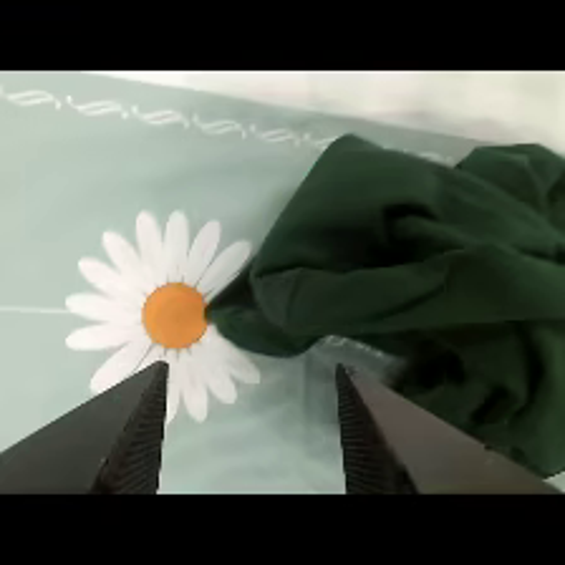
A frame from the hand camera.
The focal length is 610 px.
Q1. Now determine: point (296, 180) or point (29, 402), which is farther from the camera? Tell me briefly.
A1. Point (296, 180) is farther.

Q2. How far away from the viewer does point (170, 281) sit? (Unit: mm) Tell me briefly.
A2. It's about 340mm away.

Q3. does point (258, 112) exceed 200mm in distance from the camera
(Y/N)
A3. Y

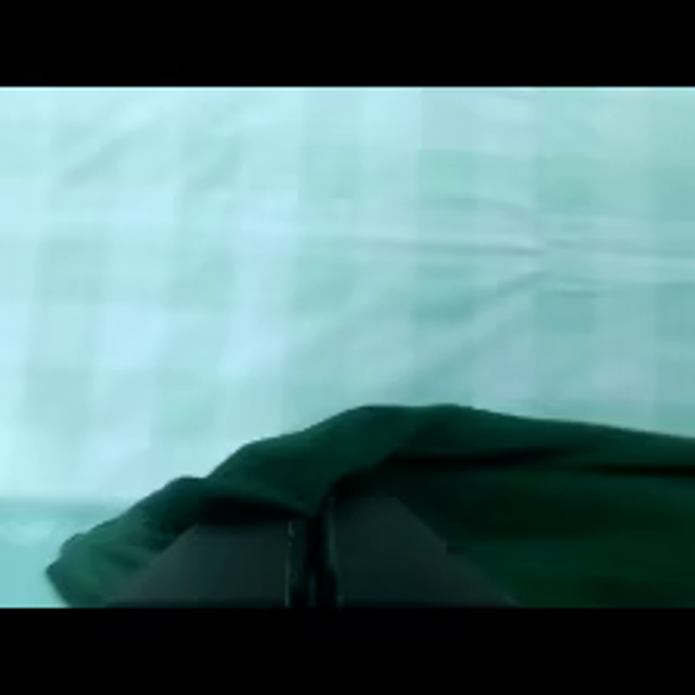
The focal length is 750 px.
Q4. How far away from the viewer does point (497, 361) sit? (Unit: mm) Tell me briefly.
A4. It's about 482mm away.

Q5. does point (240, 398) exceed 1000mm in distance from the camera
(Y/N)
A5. N

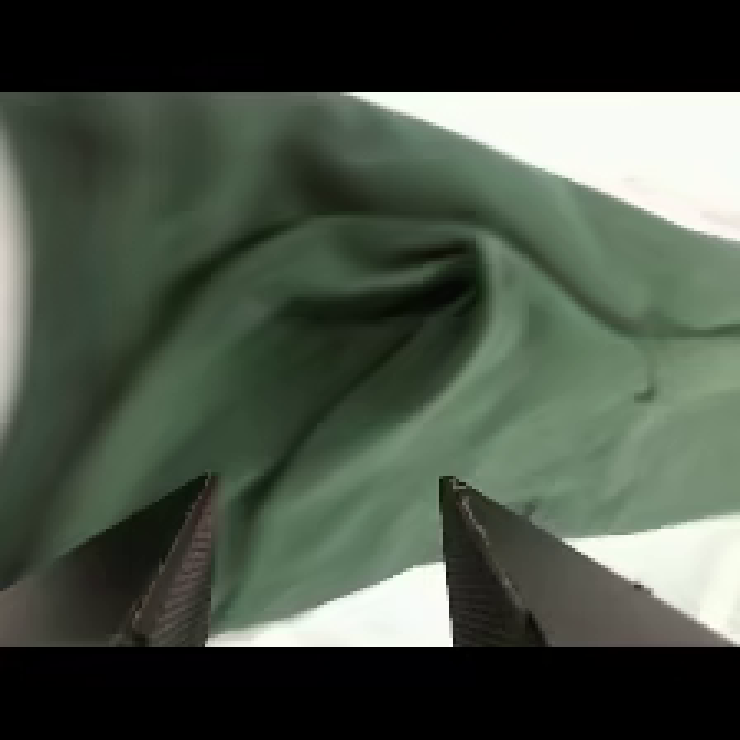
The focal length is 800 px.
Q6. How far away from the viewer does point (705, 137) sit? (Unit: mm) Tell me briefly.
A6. It's about 328mm away.

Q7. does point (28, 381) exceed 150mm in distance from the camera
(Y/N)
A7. Y

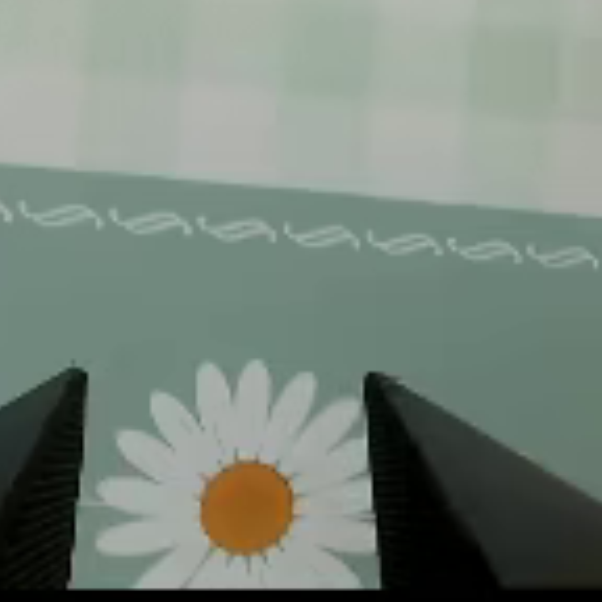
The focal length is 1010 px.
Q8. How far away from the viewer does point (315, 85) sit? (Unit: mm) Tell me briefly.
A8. It's about 402mm away.

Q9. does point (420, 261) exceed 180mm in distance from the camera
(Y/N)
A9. Y

